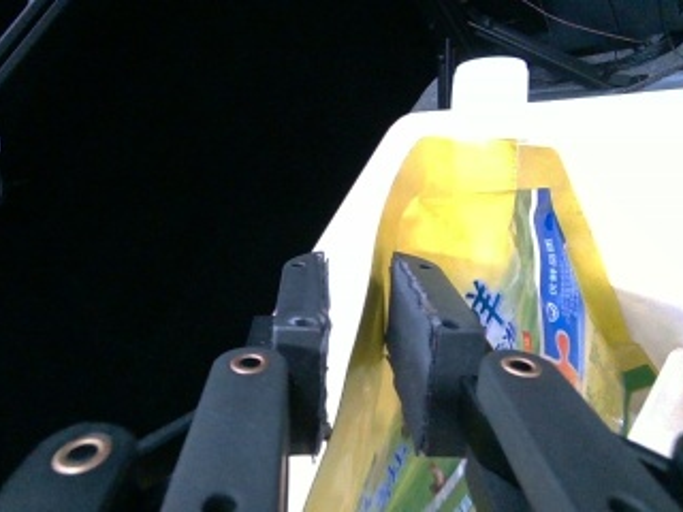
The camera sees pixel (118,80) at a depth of 83 centimeters.
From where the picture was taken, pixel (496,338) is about 11 centimeters away.
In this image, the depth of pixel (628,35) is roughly 126 centimeters.
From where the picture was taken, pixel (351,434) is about 9 centimeters away.
